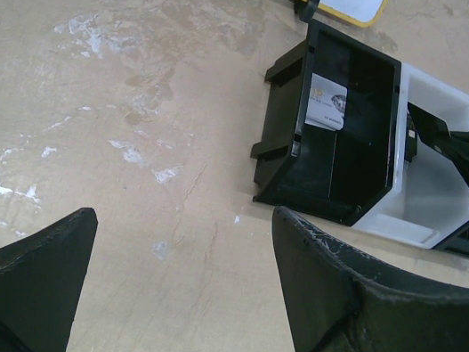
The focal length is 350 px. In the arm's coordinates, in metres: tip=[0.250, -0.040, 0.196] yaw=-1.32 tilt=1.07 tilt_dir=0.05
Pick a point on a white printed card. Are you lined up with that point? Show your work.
White printed card: at (325, 102)
Going straight down, the gripper lands at: (121, 220)
Gap right in the image: about 0.229 m
Gap up in the image: about 0.139 m
Image right, in the arm's axes = (cos(yaw), sin(yaw)) = (cos(-1.32), sin(-1.32)) = (0.248, -0.969)
Image up, in the arm's axes = (-sin(yaw), cos(yaw)) = (0.969, 0.248)
Move = gap right * image right + gap up * image up = 0.229 * (0.248, -0.969) + 0.139 * (0.969, 0.248) = (0.191, -0.187) m
New position = tip + move = (0.250, -0.040) + (0.191, -0.187) = (0.441, -0.227) m
Length of the move = sqrt(0.191^2 + (-0.187)^2) = 0.267 m
Lined up (within 0.02 m)? 0.267 >= 0.02, so no
